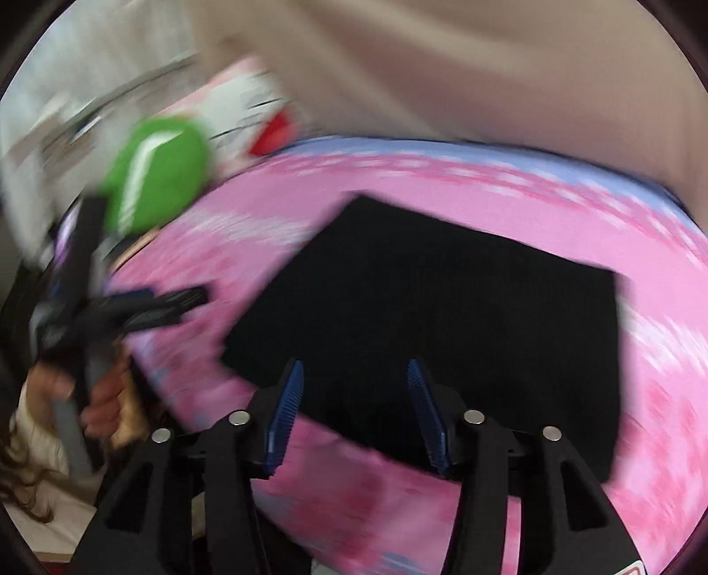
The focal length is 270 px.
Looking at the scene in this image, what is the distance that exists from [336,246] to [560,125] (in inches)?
18.04

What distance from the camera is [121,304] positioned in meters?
0.12

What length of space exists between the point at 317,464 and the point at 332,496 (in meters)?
0.03

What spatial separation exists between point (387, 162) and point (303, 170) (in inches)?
7.60

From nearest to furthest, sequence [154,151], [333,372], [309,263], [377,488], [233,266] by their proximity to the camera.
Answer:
1. [377,488]
2. [333,372]
3. [309,263]
4. [233,266]
5. [154,151]

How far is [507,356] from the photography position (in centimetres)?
17.8

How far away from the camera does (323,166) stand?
1.821ft

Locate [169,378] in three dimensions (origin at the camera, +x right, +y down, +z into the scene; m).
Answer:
(-0.192, 0.083, 0.228)

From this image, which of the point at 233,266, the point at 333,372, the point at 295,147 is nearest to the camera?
the point at 333,372

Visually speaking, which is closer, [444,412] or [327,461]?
[444,412]

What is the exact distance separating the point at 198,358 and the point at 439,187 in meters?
0.40

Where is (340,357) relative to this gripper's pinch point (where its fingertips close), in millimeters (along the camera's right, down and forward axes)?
(-13, 9, 80)

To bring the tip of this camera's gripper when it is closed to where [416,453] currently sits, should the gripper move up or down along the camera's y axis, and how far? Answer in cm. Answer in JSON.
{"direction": "down", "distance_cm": 5.9}

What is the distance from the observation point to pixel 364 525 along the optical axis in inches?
4.78

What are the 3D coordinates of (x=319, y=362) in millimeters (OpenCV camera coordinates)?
(-28, 50, 209)

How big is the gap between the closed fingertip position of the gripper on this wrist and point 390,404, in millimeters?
61

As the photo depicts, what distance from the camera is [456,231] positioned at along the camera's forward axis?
0.28 metres

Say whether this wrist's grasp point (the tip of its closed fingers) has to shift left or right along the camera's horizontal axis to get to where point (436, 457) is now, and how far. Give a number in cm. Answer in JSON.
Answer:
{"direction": "right", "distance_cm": 2.3}

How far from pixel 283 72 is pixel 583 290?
824 millimetres

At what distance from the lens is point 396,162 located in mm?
483

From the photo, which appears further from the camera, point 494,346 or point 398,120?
point 398,120

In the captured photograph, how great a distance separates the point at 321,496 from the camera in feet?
0.46

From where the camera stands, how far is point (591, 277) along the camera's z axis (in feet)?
0.66

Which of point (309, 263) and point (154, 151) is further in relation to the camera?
point (154, 151)

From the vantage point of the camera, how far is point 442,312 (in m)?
0.22

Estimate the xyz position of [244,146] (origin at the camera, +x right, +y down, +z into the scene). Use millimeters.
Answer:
(-316, -430, 643)

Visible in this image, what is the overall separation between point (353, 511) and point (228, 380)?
151 millimetres
